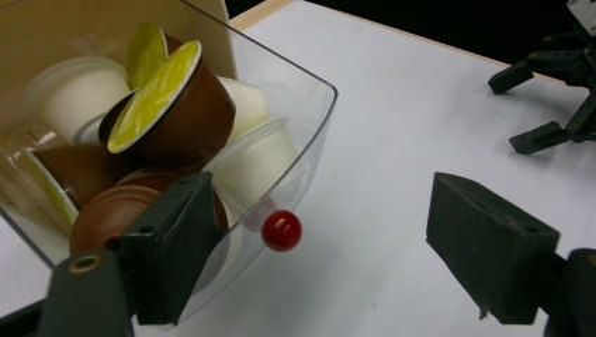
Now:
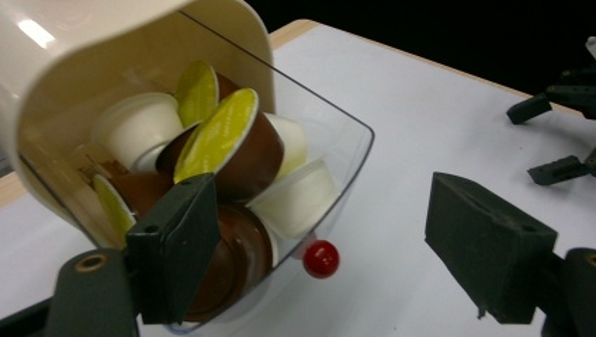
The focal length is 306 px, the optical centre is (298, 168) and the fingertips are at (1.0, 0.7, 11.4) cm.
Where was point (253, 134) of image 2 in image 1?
[193, 89]
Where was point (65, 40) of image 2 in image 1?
out of view
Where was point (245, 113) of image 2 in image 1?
[185, 65]
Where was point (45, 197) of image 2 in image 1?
out of view
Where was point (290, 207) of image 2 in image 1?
[246, 175]
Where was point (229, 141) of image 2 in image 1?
[165, 95]
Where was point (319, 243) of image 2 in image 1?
[279, 213]
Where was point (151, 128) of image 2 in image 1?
[94, 97]
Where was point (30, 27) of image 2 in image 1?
out of view
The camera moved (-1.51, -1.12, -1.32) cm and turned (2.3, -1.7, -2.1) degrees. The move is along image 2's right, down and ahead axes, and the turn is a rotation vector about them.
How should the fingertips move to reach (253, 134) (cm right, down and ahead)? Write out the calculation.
Same point in image 1: (193, 89)
Lens distortion: small
Without the rotation = (193, 89) rotated by (-2.3, 1.7, 2.1) degrees = (207, 99)
Shift in x = 207 − 253 = -46 px
Pixels from centre = 207 − 298 = -91 px
Depth = (focal length × move right − pixels from centre × move ahead) / shift = (306 × (-1.51) − (-91) × (-1.32)) / (-46) = (-462.06 − 120.12) / (-46) = -582.18 / (-46) = 12.7 cm
Right of the camera = (x − centre x) × depth / focal length = (253 − 298) × 12.7 / 306 = -1.9 cm
Down from the camera = (y − centre y) × depth / focal length = (134 − 168) × 12.7 / 306 = -1.4 cm
From the fingertips = (right, down, depth) − fingertips = (-1.9, -1.4, 12.7) − (1.0, 0.7, 11.4) = (-2.9, -2.1, 1.3) cm
Between the fingers? no
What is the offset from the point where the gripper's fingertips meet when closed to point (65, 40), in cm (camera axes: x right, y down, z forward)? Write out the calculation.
Same point in image 1: out of view, so can't triangulate
Estimated depth ≈ 10.3 cm
Right of the camera = (x − centre x) × depth / focal length = (65 − 298) × 10.3 / 306 = -7.8 cm
Down from the camera = (y − centre y) × depth / focal length = (40 − 168) × 10.3 / 306 = -4.3 cm
From the fingertips = (right, down, depth) − fingertips = (-7.8, -4.3, 10.3) − (1.0, 0.7, 11.4) = (-8.8, -5.0, -1.1) cm
Between the fingers? no
